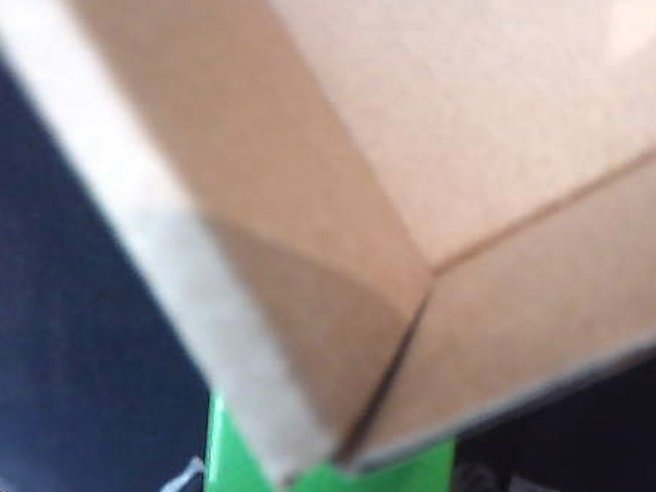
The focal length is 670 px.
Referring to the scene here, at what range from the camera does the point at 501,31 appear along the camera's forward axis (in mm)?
97

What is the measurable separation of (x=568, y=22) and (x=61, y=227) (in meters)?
0.089

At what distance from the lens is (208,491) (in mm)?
84

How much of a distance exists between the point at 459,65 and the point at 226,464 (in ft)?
0.211

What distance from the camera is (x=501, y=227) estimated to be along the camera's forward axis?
0.100m

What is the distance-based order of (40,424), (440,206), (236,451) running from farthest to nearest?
(40,424) → (440,206) → (236,451)

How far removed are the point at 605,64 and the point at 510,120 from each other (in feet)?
0.051

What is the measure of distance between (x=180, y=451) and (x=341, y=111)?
6.5 cm

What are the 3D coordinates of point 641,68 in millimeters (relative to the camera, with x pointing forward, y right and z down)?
(93, 45, -26)

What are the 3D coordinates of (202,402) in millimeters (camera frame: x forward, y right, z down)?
(118, -21, 27)

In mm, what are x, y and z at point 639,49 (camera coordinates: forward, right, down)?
(92, 45, -28)

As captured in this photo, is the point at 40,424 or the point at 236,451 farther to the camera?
the point at 40,424

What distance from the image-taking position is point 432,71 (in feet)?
0.329

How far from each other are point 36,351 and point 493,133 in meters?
0.087

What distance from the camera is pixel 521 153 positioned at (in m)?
0.099

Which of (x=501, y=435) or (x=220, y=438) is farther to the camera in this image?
(x=501, y=435)

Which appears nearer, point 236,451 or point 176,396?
point 236,451

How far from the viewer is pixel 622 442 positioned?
0.101 meters

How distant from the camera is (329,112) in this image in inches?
4.03

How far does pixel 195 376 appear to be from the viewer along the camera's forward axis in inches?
4.63

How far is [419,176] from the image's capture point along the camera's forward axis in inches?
4.05

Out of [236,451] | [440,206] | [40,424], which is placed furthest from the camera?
[40,424]

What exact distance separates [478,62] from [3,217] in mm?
85
